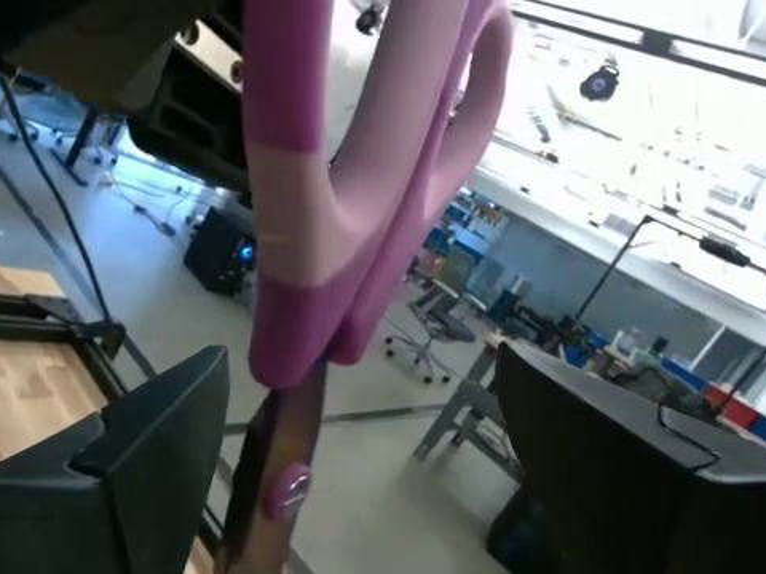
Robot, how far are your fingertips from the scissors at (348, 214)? 5.1 cm
